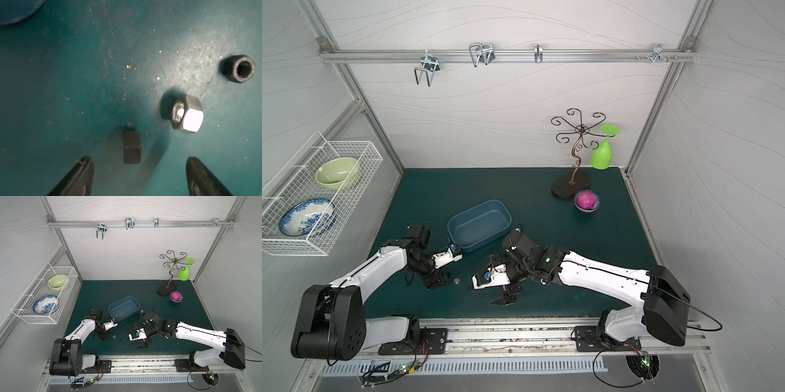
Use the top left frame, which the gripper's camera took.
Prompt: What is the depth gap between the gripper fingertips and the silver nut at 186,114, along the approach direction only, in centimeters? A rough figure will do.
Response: About 1 cm, forward only.

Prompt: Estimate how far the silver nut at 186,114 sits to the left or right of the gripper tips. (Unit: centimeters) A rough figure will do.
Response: From here, 3 cm right.

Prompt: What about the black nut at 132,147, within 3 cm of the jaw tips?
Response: Yes.

